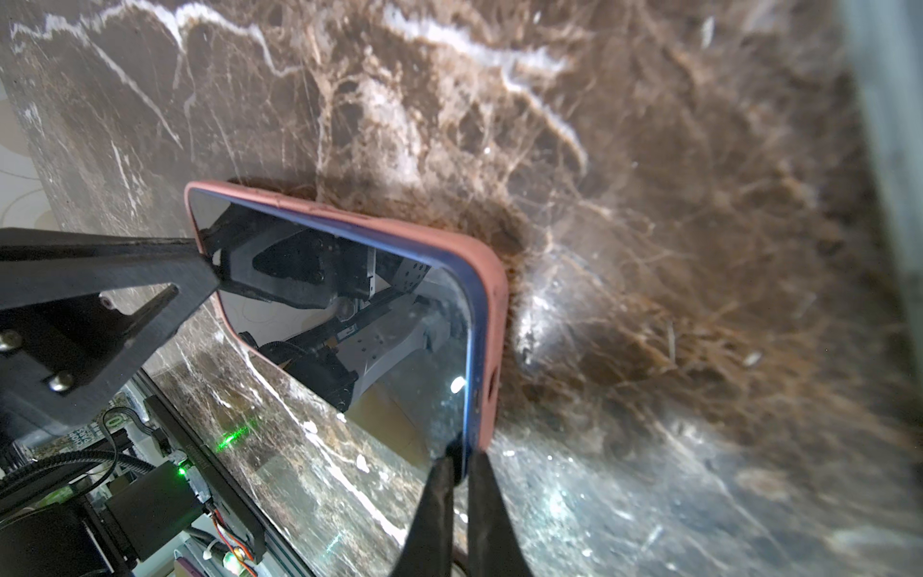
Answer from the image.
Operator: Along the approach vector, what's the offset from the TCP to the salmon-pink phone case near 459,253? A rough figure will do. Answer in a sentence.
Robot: The forward offset of the salmon-pink phone case from the gripper's fingertips along the tool axis is 15 millimeters.
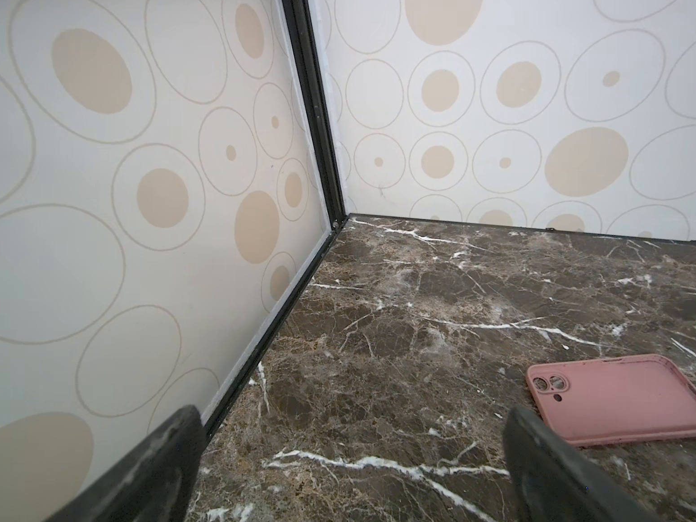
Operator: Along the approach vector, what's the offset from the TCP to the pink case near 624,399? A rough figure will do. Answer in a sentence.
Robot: The forward offset of the pink case from the gripper's fingertips along the tool axis is 144 millimeters.
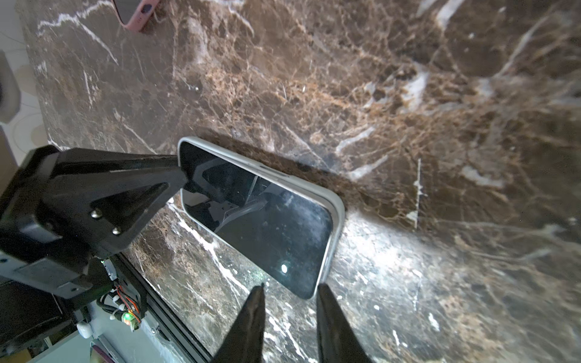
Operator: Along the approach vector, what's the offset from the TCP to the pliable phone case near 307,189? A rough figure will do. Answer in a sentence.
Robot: The forward offset of the pliable phone case near 307,189 from the gripper's fingertips along the tool axis is 47 millimeters.
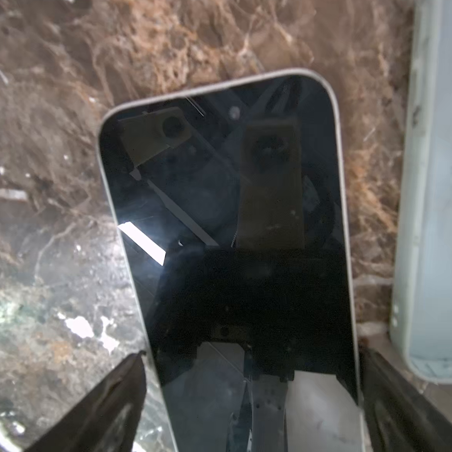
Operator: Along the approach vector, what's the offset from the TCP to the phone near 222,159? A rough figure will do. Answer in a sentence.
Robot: The forward offset of the phone from the gripper's fingertips along the tool axis is 22 millimeters.
